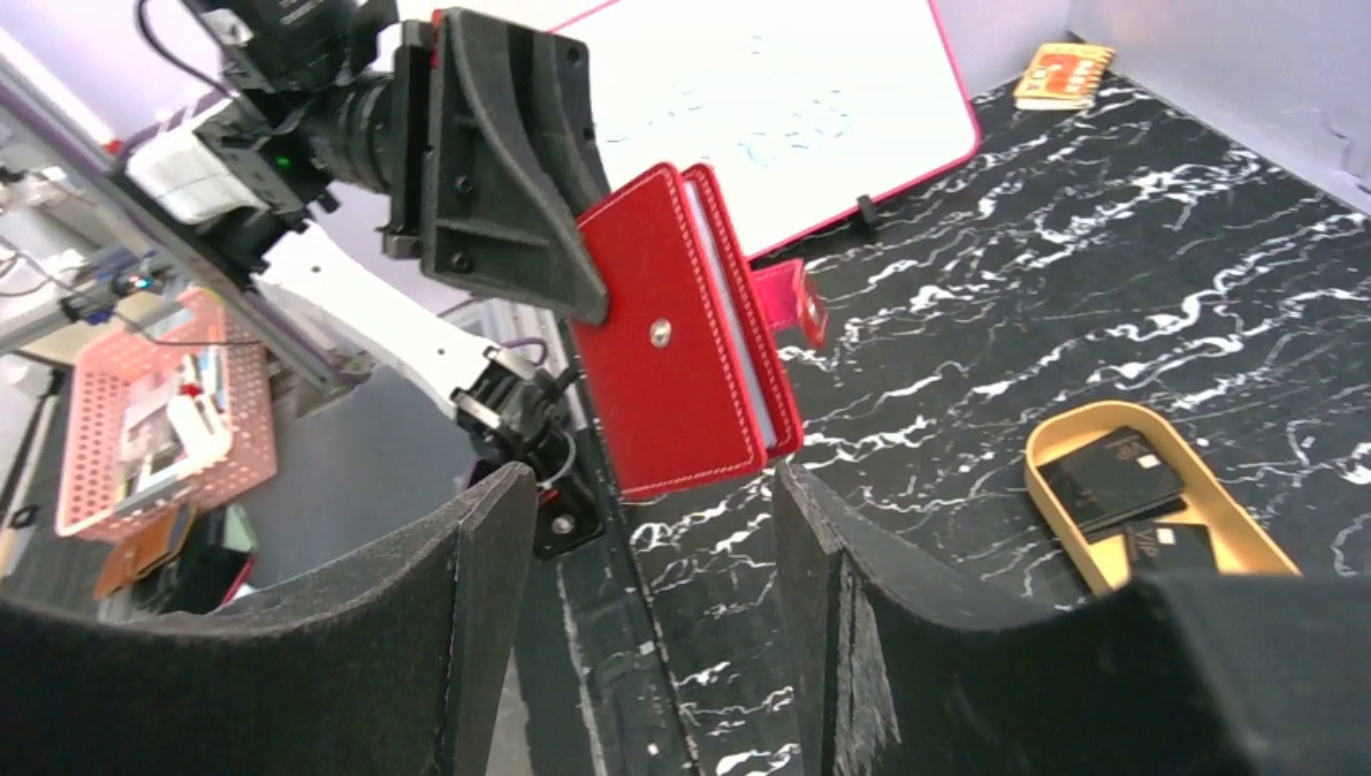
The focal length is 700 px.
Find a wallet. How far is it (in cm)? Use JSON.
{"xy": [687, 383], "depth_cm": 23.1}
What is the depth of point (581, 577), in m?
0.620
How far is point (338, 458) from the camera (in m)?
0.806
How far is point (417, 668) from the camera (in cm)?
8.0
